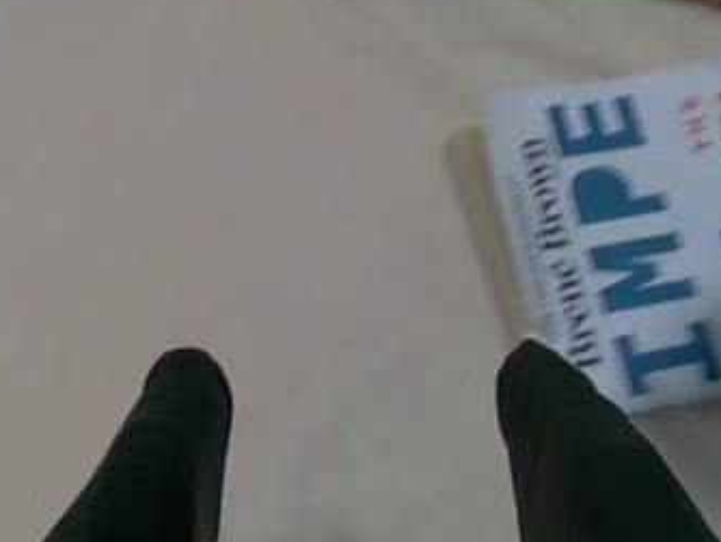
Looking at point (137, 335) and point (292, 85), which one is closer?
point (137, 335)

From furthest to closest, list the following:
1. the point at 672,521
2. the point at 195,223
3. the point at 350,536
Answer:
the point at 195,223
the point at 350,536
the point at 672,521

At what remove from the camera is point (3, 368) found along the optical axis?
13.40 inches

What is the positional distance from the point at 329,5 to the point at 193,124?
9.9 centimetres

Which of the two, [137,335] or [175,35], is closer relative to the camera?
[137,335]

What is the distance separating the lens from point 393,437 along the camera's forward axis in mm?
335

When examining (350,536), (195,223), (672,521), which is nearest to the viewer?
(672,521)

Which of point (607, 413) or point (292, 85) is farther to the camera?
point (292, 85)

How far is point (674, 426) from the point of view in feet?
1.128

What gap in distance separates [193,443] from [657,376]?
0.293 metres

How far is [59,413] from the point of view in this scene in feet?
1.091

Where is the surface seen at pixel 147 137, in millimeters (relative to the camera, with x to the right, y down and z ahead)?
(-100, -62, 400)

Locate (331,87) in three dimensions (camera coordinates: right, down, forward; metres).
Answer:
(-0.015, -0.088, 0.417)

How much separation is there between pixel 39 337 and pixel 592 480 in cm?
30.9

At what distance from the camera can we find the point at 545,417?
0.090 m

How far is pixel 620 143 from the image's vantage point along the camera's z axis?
1.233 feet

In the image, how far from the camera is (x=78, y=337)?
34.8cm

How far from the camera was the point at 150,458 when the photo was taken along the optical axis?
0.261 feet

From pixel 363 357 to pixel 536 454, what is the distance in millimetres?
262

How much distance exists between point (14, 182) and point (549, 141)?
23.7 centimetres

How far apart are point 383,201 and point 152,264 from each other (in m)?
0.104

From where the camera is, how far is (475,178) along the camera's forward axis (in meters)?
0.394

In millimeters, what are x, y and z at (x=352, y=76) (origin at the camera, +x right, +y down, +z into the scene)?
(-4, -94, 421)
